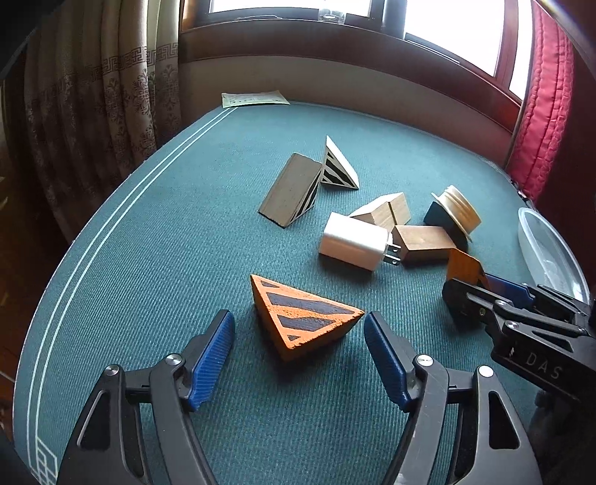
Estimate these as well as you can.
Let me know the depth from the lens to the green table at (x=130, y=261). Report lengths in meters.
0.138 m.
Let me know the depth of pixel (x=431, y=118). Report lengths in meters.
0.472 m.
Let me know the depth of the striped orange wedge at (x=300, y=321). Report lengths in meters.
0.097 m.
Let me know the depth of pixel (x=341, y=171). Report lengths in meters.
0.211 m.
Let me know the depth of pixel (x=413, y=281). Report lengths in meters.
0.156 m.
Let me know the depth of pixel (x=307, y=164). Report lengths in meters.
0.171 m.
